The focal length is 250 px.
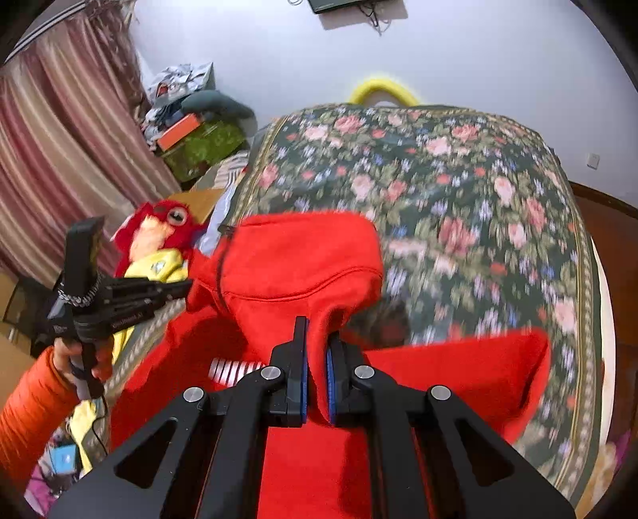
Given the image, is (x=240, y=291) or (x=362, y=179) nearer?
(x=240, y=291)

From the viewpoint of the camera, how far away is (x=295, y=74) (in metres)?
1.052

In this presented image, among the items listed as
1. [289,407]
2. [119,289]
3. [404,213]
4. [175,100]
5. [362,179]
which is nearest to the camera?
[289,407]

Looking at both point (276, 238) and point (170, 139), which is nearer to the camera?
point (276, 238)

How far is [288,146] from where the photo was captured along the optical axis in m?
0.481

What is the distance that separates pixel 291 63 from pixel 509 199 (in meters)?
1.291

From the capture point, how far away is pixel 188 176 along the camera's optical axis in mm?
1451

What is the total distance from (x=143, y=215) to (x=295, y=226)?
0.652 m

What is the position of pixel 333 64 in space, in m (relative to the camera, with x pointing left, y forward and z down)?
(-0.109, 0.928, -1.006)

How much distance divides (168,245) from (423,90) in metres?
1.234

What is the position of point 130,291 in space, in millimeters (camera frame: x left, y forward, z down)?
(205, 221, 31)

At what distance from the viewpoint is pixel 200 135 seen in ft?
4.023

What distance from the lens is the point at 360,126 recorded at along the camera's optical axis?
468 mm

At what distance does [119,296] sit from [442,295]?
0.344 m

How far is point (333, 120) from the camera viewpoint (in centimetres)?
48.6

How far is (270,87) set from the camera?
1.166 meters

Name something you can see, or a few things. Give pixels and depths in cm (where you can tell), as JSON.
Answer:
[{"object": "sweatshirt", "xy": [302, 260]}, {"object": "striped curtain", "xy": [67, 147]}, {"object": "red plush toy", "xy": [163, 227], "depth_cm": 57.6}, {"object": "bedspread", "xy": [458, 191], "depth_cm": 30.0}]

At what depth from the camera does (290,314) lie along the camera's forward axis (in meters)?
0.137
